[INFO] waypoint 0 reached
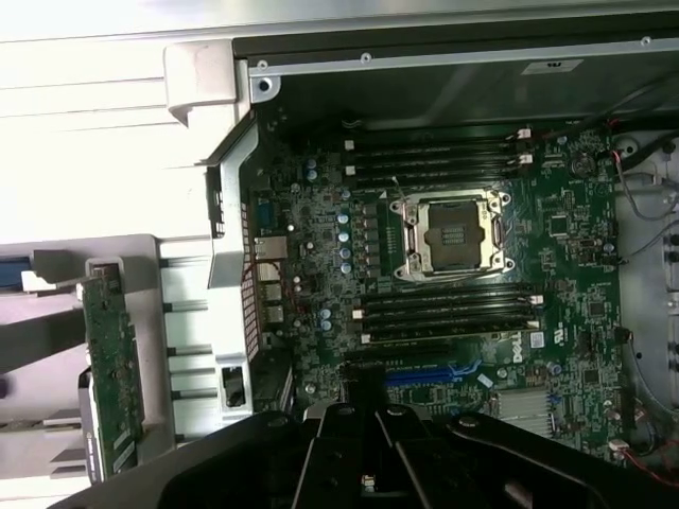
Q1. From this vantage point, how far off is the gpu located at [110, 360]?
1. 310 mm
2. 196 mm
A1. 1. 310 mm

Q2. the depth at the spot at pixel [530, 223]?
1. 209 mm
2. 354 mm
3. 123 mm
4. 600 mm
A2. 2. 354 mm

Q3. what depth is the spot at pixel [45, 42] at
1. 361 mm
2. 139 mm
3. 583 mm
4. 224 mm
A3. 1. 361 mm

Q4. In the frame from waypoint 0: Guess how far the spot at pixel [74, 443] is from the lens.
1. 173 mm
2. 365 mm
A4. 2. 365 mm

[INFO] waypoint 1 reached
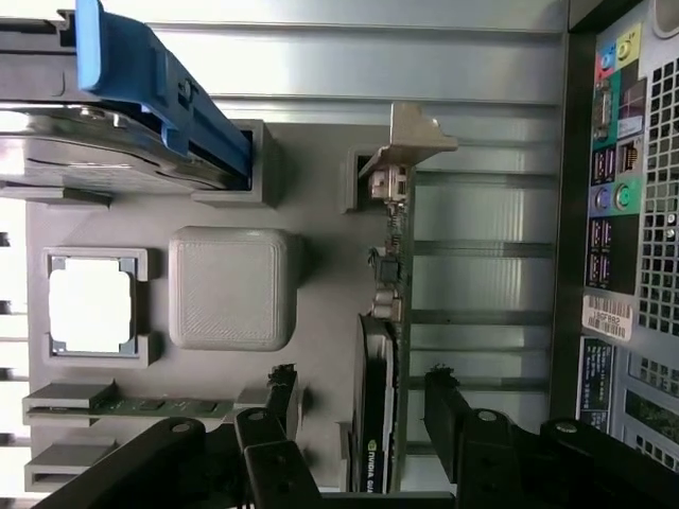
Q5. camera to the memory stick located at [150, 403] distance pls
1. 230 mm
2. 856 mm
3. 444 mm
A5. 1. 230 mm

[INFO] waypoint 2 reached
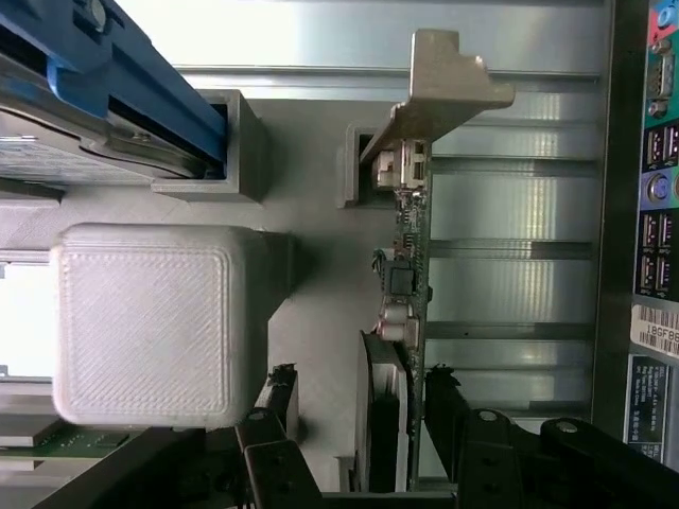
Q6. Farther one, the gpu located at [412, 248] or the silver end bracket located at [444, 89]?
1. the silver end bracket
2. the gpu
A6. 2. the gpu

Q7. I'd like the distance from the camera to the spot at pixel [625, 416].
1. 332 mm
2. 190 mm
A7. 2. 190 mm

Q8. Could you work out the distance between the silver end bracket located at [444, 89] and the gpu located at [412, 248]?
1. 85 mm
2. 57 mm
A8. 2. 57 mm

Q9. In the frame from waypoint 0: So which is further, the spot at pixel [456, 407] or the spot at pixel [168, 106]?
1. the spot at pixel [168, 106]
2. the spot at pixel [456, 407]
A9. 2. the spot at pixel [456, 407]

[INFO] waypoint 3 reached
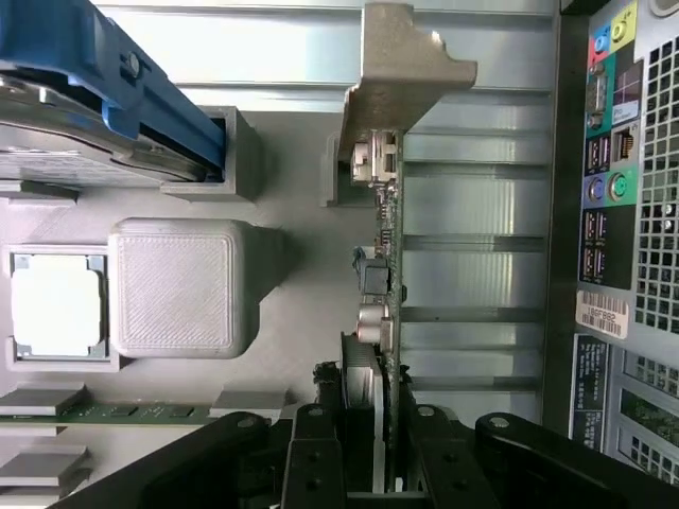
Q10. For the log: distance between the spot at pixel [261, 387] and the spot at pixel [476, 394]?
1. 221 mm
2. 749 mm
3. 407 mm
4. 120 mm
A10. 4. 120 mm

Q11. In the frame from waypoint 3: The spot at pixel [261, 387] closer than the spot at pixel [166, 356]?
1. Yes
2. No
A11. 2. No

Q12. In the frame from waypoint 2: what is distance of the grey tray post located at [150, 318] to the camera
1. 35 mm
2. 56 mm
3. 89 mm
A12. 2. 56 mm

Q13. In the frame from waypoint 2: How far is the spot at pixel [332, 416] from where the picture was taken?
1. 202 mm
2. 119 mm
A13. 1. 202 mm

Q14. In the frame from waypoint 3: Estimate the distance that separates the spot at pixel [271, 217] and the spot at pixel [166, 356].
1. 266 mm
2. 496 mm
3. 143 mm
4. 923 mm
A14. 3. 143 mm

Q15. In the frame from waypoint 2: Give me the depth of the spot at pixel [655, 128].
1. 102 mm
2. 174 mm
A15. 2. 174 mm

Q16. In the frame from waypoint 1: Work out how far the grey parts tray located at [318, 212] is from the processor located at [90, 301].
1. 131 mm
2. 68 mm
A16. 1. 131 mm

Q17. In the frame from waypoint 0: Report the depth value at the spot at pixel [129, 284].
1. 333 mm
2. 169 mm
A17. 1. 333 mm

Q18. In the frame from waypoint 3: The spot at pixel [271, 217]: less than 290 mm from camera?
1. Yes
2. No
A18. 1. Yes

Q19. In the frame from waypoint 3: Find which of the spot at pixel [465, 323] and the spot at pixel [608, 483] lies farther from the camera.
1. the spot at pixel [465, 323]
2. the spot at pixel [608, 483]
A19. 1. the spot at pixel [465, 323]

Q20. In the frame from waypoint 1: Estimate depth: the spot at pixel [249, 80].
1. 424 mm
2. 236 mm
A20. 2. 236 mm

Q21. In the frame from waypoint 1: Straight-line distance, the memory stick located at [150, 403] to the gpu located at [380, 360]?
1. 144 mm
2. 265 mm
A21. 1. 144 mm

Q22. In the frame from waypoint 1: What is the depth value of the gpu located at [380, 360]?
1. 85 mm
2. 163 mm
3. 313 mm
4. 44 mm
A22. 2. 163 mm

